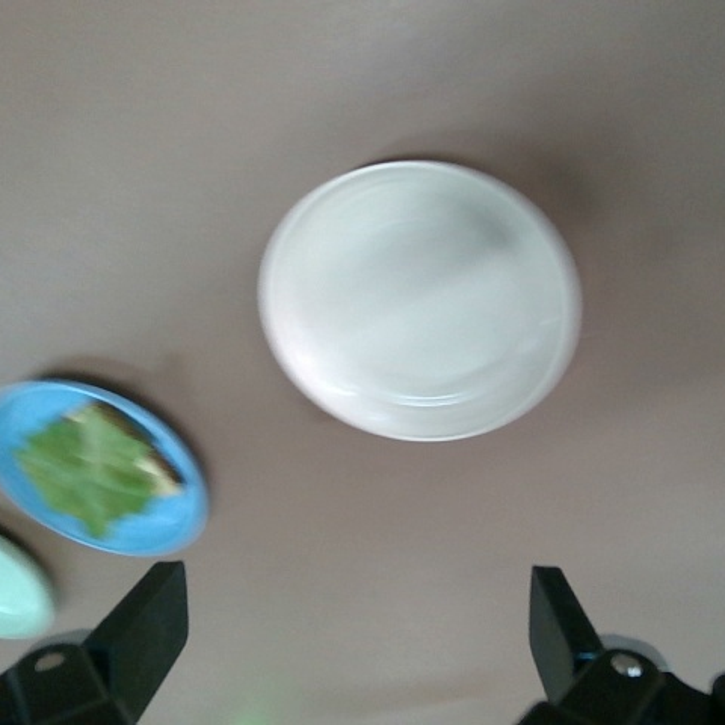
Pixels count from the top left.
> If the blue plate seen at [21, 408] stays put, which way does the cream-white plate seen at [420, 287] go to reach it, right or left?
Left.
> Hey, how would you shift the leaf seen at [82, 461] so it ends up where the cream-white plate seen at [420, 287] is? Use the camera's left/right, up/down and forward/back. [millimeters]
Right 280 mm, then up 131 mm, then back 101 mm.
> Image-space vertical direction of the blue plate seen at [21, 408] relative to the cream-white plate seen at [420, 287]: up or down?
Down.
